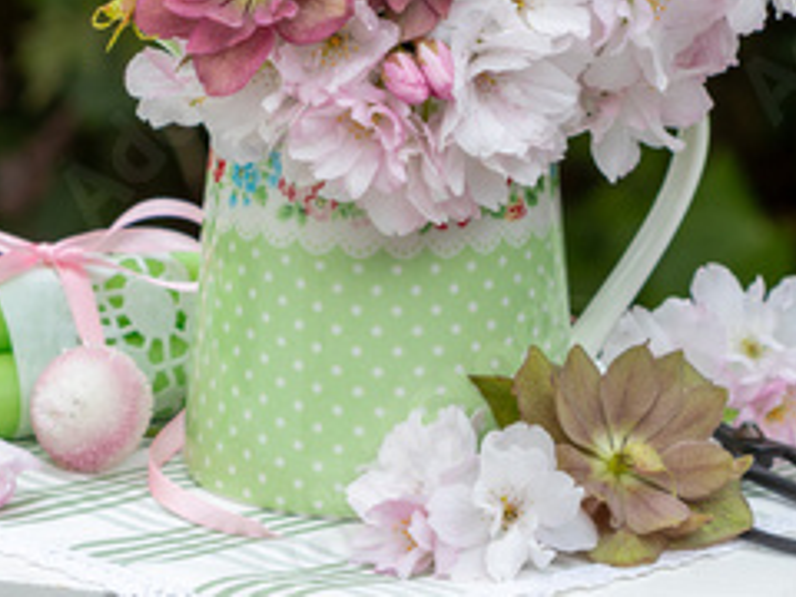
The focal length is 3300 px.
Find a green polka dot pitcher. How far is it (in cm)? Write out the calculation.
Position in the image: (373, 323)
Opposite edges: (187, 396), (698, 184)
Apparent span = √((698 − 187)² + (396 − 184)²) = 553 px
True span ≈ 14.4 cm
Depth = focal length × true span / apparent span = 3300 × 14.4 / 553 = 85.9 cm
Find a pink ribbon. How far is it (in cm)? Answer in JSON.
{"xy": [77, 303], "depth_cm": 92.2}
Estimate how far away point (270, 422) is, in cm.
86.8
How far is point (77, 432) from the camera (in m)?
0.894
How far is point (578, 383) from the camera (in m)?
0.841
